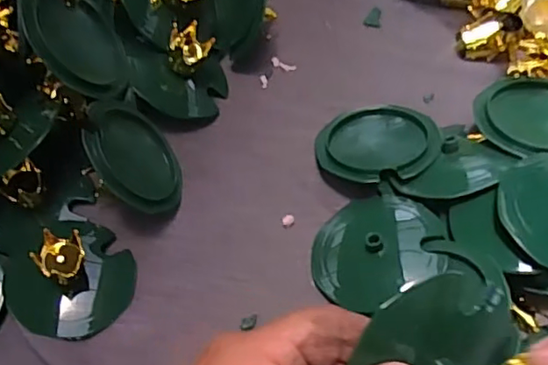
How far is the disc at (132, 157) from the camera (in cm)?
36.3
